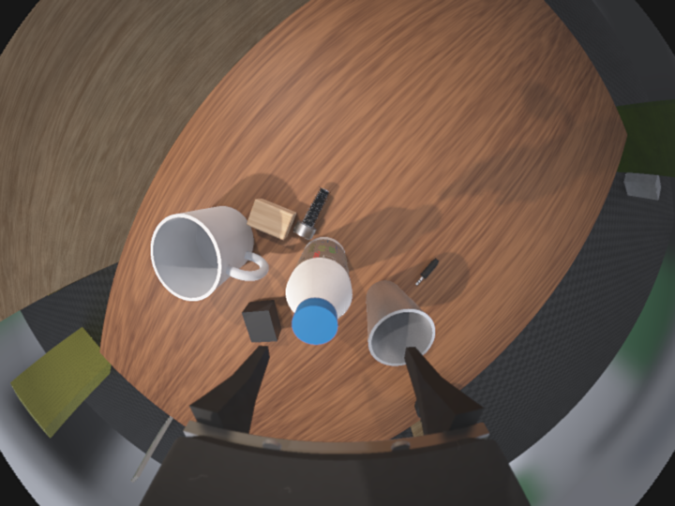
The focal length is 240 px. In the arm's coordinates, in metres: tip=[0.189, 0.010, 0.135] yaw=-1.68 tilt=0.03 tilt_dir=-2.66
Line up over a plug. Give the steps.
Plug: pixel (428, 270)
Spot straight below the gripper: (335, 299)
Gap right in the image ≈ 0.124 m
Gap up in the image ≈ -0.022 m (as if seen from straight overhead; perspective puts the point's pixel above the landing spot)
Image right, in the arm's axes = (cos(yaw), sin(yaw)) = (cos(-1.68), sin(-1.68)) = (-0.109, -0.994)
Image up, in the arm's axes = (-sin(yaw), cos(yaw)) = (0.994, -0.109)
Move = gap right × image right + gap up × image up = 0.124 × (-0.109, -0.994) + (-0.022) × (0.994, -0.109) = (-0.035, -0.121) m
Target = tip + move = (0.189, 0.010) + (-0.035, -0.121) = (0.154, -0.111) m
Length of the move = √((-0.035)² + (-0.121)²) = 0.126 m
Lined up to begin with (within 0.02 m)? 0.126 ≥ 0.02, so no
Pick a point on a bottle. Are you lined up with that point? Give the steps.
Bottle: pixel (319, 287)
Spot straight below the gripper: (335, 299)
Gap right in the image ≈ -0.012 m
Gap up in the image ≈ 0.009 m
Image right, in the arm's axes = (cos(yaw), sin(yaw)) = (cos(-1.68), sin(-1.68)) = (-0.109, -0.994)
Image up, in the arm's axes = (-sin(yaw), cos(yaw)) = (0.994, -0.109)
Move = gap right × image right + gap up × image up = -0.012 × (-0.109, -0.994) + 0.009 × (0.994, -0.109) = (0.010, 0.011) m
Target = tip + move = (0.189, 0.010) + (0.010, 0.011) = (0.199, 0.021) m
Length of the move = √(0.010² + 0.011²) = 0.015 m
Lined up (within 0.02 m)? 0.015 < 0.02, so yes
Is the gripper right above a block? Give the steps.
Block: pixel (271, 218)
Spot straight below the gripper: (335, 299)
Gap right in the image ≈ -0.073 m
Gap up in the image ≈ 0.046 m
Image right, in the arm's axes = (cos(yaw), sin(yaw)) = (cos(-1.68), sin(-1.68)) = (-0.109, -0.994)
Image up, in the arm's axes = (-sin(yaw), cos(yaw)) = (0.994, -0.109)
Move = gap right × image right + gap up × image up = -0.073 × (-0.109, -0.994) + 0.046 × (0.994, -0.109) = (0.054, 0.068) m
Target = tip + move = (0.189, 0.010) + (0.054, 0.068) = (0.243, 0.078) m
Length of the move = √(0.054² + 0.068²) = 0.087 m
Lined up (within 0.02 m)? 0.087 ≥ 0.02, so no
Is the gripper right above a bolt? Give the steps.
Bolt: pixel (311, 215)
Spot straight below the gripper: (335, 299)
Gap right in the image ≈ -0.027 m
Gap up in the image ≈ 0.048 m
Image right, in the arm's axes = (cos(yaw), sin(yaw)) = (cos(-1.68), sin(-1.68)) = (-0.109, -0.994)
Image up, in the arm's axes = (-sin(yaw), cos(yaw)) = (0.994, -0.109)
Move = gap right × image right + gap up × image up = -0.027 × (-0.109, -0.994) + 0.048 × (0.994, -0.109) = (0.051, 0.022) m
Target = tip + move = (0.189, 0.010) + (0.051, 0.022) = (0.240, 0.032) m
Length of the move = √(0.051² + 0.022²) = 0.056 m
Lined up (within 0.02 m)? 0.056 ≥ 0.02, so no
